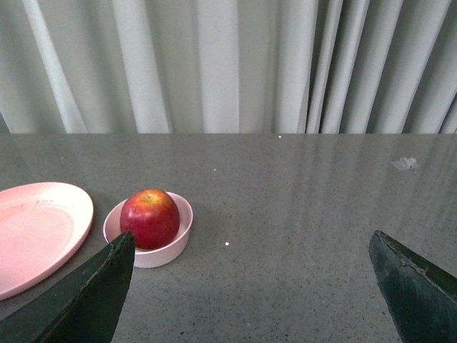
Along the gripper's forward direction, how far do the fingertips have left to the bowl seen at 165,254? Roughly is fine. 185 mm
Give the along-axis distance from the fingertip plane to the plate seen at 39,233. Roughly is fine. 244 mm
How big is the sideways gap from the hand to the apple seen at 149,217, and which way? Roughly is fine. left: 106 mm
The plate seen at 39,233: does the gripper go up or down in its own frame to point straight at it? down
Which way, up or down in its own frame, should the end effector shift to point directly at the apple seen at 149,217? down
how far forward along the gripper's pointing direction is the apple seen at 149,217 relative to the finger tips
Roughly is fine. 199 mm
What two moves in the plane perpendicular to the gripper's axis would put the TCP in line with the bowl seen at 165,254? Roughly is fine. left: 89 mm; down: 199 mm
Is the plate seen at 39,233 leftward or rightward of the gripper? left
